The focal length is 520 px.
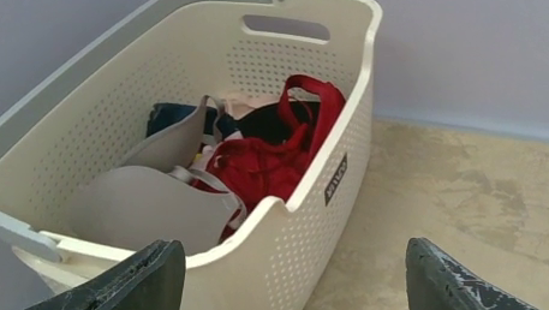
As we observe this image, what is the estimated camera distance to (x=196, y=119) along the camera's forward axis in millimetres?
518

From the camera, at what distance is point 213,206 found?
1.396 ft

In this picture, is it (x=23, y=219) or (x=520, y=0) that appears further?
(x=520, y=0)

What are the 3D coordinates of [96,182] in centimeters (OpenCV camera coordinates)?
(-14.9, 2.3, 44.9)

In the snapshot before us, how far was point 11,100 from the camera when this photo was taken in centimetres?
52.1

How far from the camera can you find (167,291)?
0.133 meters

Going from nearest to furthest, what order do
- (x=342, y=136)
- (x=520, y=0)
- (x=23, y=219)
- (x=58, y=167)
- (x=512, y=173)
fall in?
(x=342, y=136) → (x=23, y=219) → (x=58, y=167) → (x=520, y=0) → (x=512, y=173)

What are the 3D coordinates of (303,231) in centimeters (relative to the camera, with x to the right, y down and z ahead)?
(2.5, 6.3, 43.0)

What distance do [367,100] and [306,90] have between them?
0.108 meters

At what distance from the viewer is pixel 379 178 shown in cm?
61.0

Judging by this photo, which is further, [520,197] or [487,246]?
[520,197]

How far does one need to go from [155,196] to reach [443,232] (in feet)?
0.991

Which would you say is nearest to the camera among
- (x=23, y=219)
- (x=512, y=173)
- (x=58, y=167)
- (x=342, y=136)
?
(x=342, y=136)

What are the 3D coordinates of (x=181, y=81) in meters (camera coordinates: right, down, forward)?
(-0.112, -0.091, 0.650)

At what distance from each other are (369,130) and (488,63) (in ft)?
0.578

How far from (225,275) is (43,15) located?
1.176ft

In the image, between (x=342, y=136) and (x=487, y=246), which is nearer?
(x=342, y=136)

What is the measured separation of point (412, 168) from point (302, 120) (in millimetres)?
147

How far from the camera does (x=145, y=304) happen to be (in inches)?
4.57

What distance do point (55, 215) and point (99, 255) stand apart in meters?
0.202

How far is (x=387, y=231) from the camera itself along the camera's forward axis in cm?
55.2

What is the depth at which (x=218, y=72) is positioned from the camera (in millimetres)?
679

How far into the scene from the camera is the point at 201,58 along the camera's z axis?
0.658 meters
